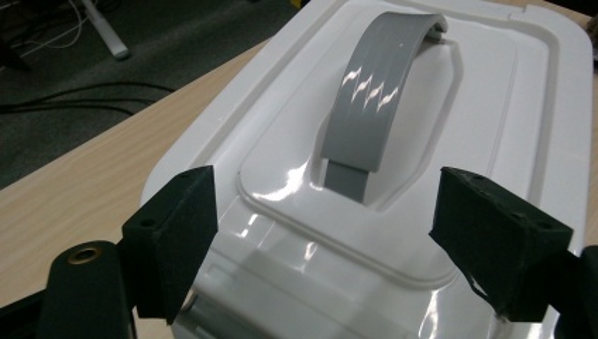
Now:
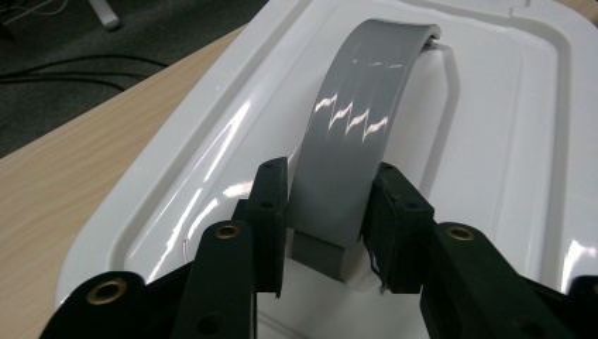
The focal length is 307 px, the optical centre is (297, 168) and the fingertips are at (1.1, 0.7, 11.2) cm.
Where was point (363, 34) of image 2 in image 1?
[380, 23]
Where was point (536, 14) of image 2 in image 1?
[531, 18]
